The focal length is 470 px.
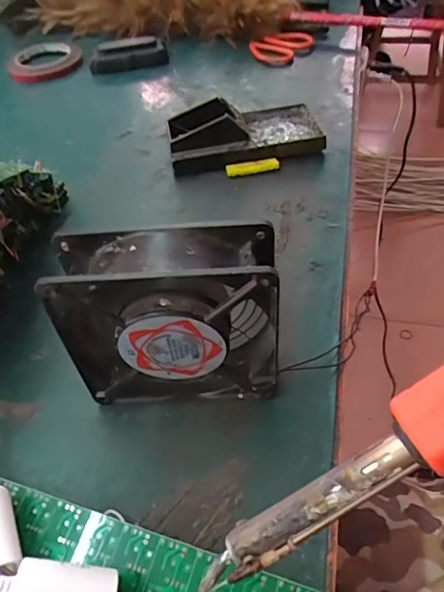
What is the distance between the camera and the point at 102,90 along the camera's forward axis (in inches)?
25.62

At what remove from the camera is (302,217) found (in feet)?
1.418

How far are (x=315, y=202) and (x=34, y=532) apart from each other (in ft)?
1.116

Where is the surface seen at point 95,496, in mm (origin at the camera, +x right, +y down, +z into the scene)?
(-74, 118, 279)

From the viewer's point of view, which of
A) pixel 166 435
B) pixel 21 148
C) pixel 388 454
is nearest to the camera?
pixel 388 454

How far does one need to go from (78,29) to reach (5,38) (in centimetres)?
18.4

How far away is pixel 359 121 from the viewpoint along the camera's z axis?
159.5 cm

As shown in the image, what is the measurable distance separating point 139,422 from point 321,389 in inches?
4.73

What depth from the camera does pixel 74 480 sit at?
11.26 inches

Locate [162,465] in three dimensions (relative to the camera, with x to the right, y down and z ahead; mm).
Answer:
(-36, 102, 285)

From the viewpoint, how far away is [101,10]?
76.8 centimetres

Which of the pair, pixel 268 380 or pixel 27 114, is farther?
pixel 27 114

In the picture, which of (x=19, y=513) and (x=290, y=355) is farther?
(x=290, y=355)

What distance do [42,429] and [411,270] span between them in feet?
4.568

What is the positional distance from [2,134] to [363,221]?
1.109 meters

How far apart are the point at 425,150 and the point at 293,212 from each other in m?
1.788

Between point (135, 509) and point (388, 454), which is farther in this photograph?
point (135, 509)

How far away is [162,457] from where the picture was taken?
0.289 m

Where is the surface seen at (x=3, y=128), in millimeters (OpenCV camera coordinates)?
(-279, -214, 605)

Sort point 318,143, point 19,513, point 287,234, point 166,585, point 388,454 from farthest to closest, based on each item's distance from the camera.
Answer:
point 318,143, point 287,234, point 19,513, point 166,585, point 388,454

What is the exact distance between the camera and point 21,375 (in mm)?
340

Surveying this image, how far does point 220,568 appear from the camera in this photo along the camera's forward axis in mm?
191

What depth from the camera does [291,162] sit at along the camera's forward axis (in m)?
0.486
